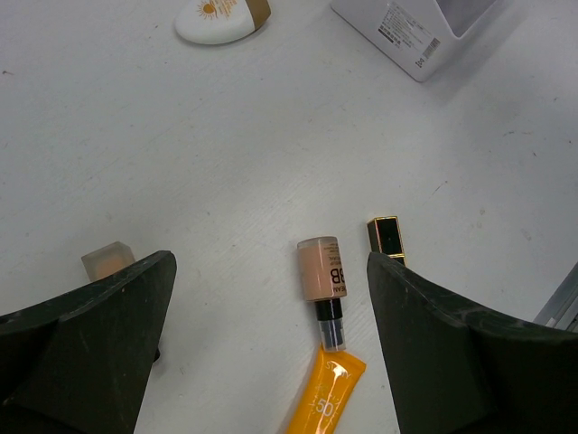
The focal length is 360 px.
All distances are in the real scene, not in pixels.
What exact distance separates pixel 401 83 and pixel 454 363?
15.02 inches

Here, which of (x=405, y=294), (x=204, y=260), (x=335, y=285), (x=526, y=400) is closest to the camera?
(x=526, y=400)

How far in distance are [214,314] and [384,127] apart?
0.26 m

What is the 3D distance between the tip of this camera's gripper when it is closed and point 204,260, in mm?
186

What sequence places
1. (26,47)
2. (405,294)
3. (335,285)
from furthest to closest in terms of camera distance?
1. (26,47)
2. (335,285)
3. (405,294)

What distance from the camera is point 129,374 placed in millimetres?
109

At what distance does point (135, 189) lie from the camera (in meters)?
0.33

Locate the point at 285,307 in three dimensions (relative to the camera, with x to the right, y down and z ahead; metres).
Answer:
(0.003, 0.079, 0.321)

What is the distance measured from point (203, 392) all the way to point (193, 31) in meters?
0.35

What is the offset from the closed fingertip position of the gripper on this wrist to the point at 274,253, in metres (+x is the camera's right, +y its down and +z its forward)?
(-0.002, 0.014, 0.182)

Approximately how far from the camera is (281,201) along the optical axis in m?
0.34

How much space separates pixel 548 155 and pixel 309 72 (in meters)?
0.28

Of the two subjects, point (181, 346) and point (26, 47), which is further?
point (26, 47)

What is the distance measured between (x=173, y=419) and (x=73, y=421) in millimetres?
241

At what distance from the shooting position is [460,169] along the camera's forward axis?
377 mm

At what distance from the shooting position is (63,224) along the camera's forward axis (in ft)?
1.03

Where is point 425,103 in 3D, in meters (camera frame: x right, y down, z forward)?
(0.159, -0.130, 0.391)

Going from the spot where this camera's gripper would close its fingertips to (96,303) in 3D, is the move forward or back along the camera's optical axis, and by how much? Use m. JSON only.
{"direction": "back", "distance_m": 0.059}

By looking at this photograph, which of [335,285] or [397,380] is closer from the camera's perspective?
[397,380]

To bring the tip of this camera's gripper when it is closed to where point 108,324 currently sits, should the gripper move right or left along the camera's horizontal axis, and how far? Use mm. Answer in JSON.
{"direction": "left", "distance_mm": 42}

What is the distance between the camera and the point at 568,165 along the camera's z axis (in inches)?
15.54

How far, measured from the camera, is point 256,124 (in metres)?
0.36

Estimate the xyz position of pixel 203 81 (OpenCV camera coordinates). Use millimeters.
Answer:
(-81, -143, 366)

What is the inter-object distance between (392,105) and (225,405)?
13.37 inches

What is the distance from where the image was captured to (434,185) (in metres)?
0.37

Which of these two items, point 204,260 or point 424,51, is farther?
point 424,51

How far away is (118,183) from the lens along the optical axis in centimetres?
33.0
